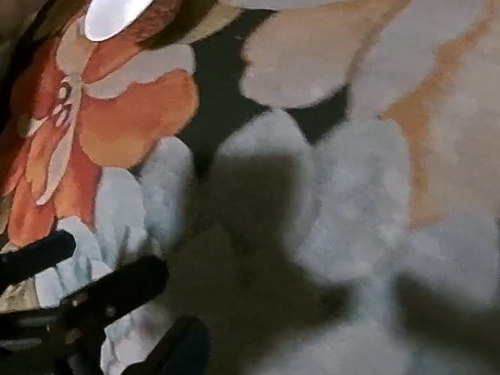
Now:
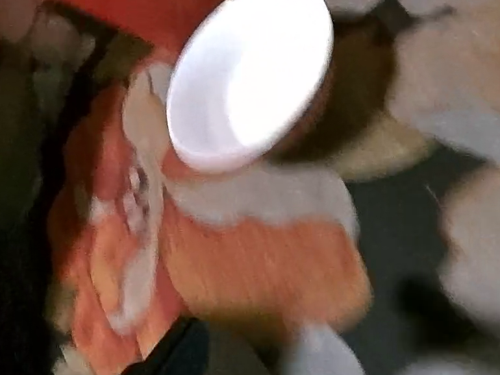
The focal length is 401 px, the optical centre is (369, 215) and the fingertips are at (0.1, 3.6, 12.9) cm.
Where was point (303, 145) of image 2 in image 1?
[169, 33]
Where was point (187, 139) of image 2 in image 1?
[97, 38]
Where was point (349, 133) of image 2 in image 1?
[196, 21]
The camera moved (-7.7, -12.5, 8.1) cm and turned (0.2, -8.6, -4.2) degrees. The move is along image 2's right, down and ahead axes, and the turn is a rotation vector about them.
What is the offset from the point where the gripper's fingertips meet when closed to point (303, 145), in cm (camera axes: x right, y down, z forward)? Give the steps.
Same point in image 1: (169, 33)
Lens distortion: too large to triangulate
Depth ≈ 22.7 cm
Right of the camera = (x − centre x) × depth ÷ focal length = (303 − 369) × 22.7 ÷ 401 = -3.7 cm
Down from the camera = (y − centre y) × depth ÷ focal length = (145 − 215) × 22.7 ÷ 401 = -4.0 cm
Offset = (right, down, depth) − fingertips = (-3.7, -4.0, 22.7) − (0.1, 3.6, 12.9) = (-3.8, -7.6, 9.8) cm
Is that point where the fingertips would close? no
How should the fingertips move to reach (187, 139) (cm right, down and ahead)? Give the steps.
Same point in image 1: (97, 38)
Lens distortion: too large to triangulate
Depth ≈ 21.9 cm
Right of the camera ≈ -10.9 cm
Down from the camera ≈ -4.6 cm
Offset = (right, down, depth) − fingertips = (-10.9, -4.6, 21.9) − (0.1, 3.6, 12.9) = (-11.0, -8.2, 9.0) cm
Is that point where the fingertips would close? no
